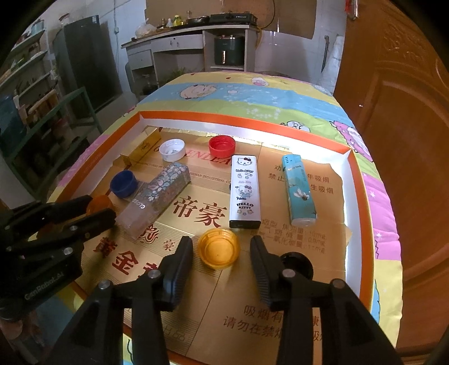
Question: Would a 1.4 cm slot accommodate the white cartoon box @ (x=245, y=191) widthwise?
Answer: no

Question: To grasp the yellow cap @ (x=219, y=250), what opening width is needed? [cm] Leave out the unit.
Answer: 3.1

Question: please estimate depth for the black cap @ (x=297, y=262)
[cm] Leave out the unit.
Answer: 11.0

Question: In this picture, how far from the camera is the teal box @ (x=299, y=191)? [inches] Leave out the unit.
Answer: 5.7

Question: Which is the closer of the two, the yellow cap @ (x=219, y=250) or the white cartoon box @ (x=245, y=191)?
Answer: yellow cap

